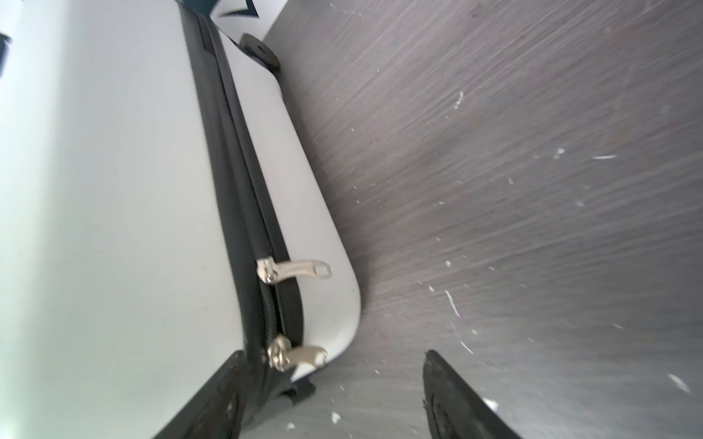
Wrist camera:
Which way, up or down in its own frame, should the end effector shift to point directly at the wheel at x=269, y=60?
The gripper should go up.
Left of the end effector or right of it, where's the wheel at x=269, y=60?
left
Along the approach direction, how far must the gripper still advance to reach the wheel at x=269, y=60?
Roughly 13.4 inches ahead of the tips.
